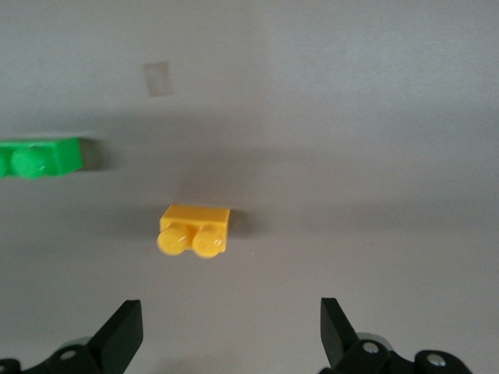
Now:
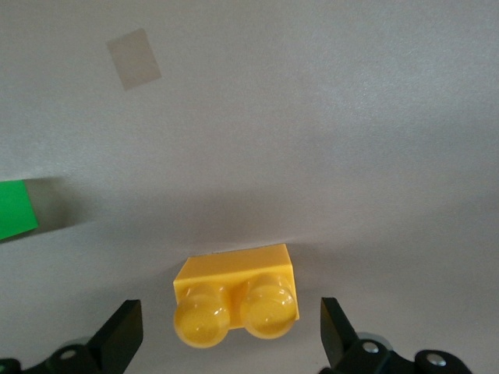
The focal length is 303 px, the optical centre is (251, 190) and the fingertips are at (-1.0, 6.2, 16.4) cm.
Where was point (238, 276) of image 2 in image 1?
[196, 222]
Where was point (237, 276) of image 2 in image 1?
[195, 222]
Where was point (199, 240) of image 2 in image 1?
[179, 195]
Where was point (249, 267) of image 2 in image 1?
[203, 219]
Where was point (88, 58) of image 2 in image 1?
[130, 72]
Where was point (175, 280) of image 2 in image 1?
[161, 218]
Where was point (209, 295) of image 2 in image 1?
[178, 229]
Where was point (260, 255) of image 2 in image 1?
[212, 213]
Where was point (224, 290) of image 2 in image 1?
[187, 227]
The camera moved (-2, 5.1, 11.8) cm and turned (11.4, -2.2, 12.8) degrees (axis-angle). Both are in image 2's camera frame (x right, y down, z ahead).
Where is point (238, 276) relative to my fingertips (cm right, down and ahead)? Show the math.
In image 1: (196, 222)
Lens distortion: small
With the camera's turn undone = (196, 222) rotated by (-11.4, 2.2, -12.8) degrees = (221, 295)
Parallax in y = 295 − 276 = 19 px
Pixels from centre = 295 − 190 = 105 px
Depth = (focal length × move down − pixels from centre × move ahead) / parallax = (303 × 5.1 − 105 × 11.8) / 19 = (1545.3 − 1239) / 19 = 306.3 / 19 = 16.1 cm
Right of the camera = (x − centre x) × depth / focal length = (238 − 251) × 16.1 / 303 = -0.7 cm
Down from the camera = (y − centre y) × depth / focal length = (276 − 190) × 16.1 / 303 = 4.6 cm
From the fingertips = (right, down, depth) − fingertips = (-0.7, 4.6, 16.1) − (-1.0, 6.2, 16.4) = (0.3, -1.6, -0.3) cm
Between the fingers? maybe
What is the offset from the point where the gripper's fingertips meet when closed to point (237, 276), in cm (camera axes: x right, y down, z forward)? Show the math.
In image 1: (195, 222)
Lens distortion: small
With the camera's turn undone = (195, 222) rotated by (-11.4, 2.2, -12.8) degrees = (220, 295)
Parallax in y = 295 − 276 = 19 px
Pixels from centre = 295 − 190 = 105 px
Depth = (focal length × move down − pixels from centre × move ahead) / parallax = (303 × 5.1 − 105 × 11.8) / 19 = (1545.3 − 1239) / 19 = 306.3 / 19 = 16.1 cm
Right of the camera = (x − centre x) × depth / focal length = (237 − 251) × 16.1 / 303 = -0.7 cm
Down from the camera = (y − centre y) × depth / focal length = (276 − 190) × 16.1 / 303 = 4.6 cm
From the fingertips = (right, down, depth) − fingertips = (-0.7, 4.6, 16.1) − (-1.0, 6.2, 16.4) = (0.3, -1.6, -0.3) cm
Between the fingers? maybe
